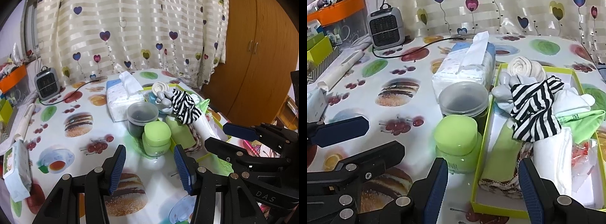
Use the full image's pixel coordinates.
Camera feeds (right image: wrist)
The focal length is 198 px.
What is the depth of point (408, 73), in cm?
44.3
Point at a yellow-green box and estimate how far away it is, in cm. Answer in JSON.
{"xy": [602, 187], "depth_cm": 18.4}
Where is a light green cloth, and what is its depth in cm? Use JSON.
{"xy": [585, 125], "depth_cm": 23.2}
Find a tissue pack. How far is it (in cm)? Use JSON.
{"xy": [466, 66], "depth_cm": 29.1}
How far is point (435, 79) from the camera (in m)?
0.311
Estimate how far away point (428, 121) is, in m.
0.320
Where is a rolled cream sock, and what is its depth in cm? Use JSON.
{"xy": [524, 67], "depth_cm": 29.0}
